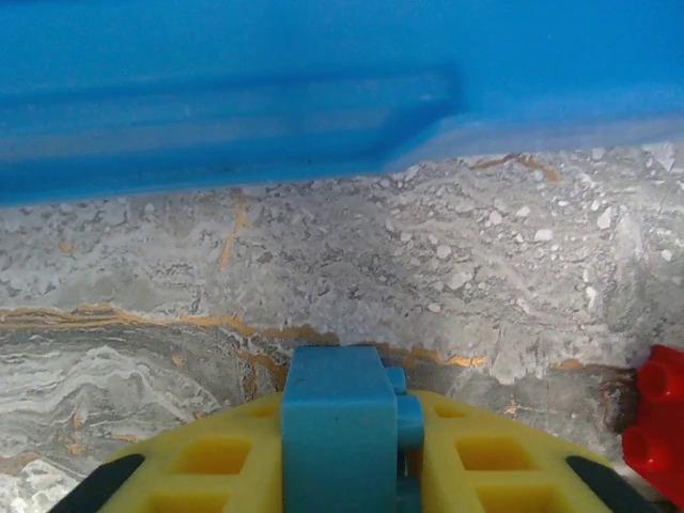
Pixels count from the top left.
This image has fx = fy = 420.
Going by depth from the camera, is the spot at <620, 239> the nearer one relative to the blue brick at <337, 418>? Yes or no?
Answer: No.
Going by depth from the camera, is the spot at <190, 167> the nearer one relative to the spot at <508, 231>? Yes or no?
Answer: Yes.
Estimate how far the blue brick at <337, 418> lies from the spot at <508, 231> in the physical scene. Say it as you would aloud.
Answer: Sixty millimetres.
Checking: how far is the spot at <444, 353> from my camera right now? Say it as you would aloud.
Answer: One hundred millimetres.
